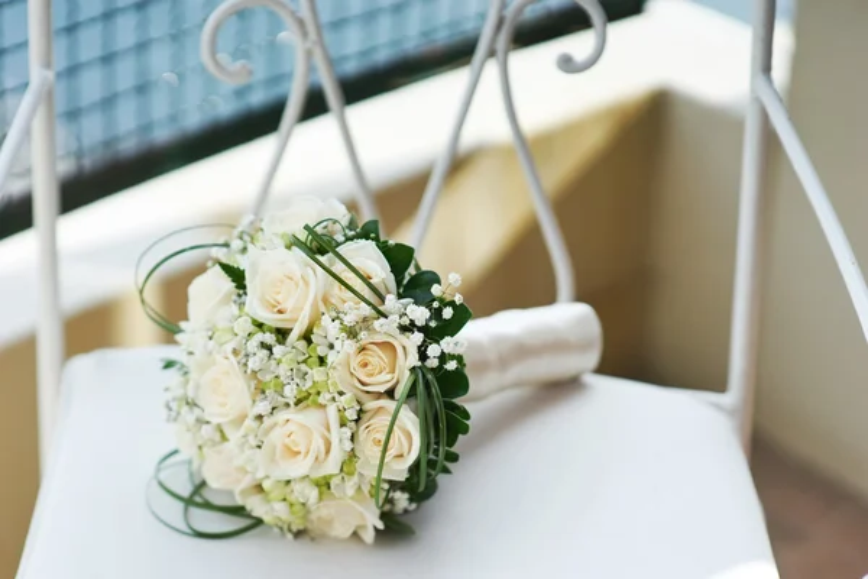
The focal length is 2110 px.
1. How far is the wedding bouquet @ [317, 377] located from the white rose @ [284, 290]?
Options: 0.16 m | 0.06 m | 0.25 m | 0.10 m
0.06 m
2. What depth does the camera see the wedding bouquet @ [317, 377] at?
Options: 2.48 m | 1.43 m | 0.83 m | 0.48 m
1.43 m
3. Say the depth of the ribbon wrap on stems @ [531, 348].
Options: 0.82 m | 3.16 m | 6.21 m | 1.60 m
1.60 m
